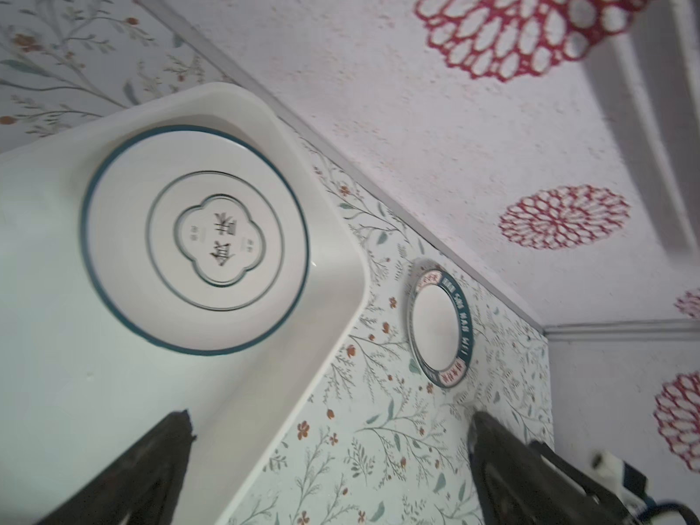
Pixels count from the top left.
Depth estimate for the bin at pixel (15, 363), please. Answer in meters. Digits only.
0.183
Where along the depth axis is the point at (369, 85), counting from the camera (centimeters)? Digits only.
36.9
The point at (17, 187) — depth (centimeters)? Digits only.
16.8
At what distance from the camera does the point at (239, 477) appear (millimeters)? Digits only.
209
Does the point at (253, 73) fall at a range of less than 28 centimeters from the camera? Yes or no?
no
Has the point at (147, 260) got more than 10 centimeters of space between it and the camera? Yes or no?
yes
